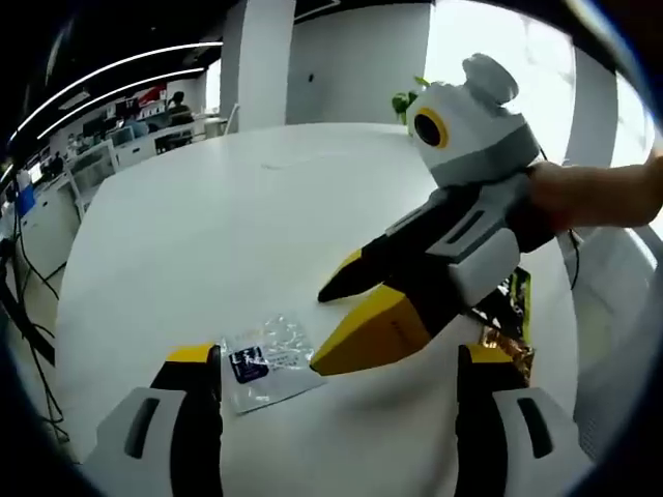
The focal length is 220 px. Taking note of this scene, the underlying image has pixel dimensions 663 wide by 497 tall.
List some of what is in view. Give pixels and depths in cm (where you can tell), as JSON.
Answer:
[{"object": "large white round table", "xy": [207, 229], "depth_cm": 22.9}, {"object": "small clear plastic packet", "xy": [268, 362]}]

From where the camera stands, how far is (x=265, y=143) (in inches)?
23.77

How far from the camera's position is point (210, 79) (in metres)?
3.65

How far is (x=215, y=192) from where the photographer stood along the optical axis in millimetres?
310

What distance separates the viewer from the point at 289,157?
46.8 centimetres

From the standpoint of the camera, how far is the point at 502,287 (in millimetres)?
185

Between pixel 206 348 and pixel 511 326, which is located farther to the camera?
pixel 511 326

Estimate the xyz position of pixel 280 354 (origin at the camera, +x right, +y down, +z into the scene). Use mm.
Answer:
(-36, 69, 128)

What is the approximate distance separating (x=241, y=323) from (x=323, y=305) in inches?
2.50

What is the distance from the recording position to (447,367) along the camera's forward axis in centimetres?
12.5

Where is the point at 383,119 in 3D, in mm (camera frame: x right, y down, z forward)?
(605, -1627, 2379)

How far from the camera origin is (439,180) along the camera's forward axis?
141 mm

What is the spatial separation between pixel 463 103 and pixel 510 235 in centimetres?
7.2

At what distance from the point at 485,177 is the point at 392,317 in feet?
0.29

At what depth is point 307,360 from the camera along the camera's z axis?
127 millimetres

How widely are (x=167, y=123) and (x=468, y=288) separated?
3304mm

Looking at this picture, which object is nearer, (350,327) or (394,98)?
(350,327)

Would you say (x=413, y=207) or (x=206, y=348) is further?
(x=413, y=207)
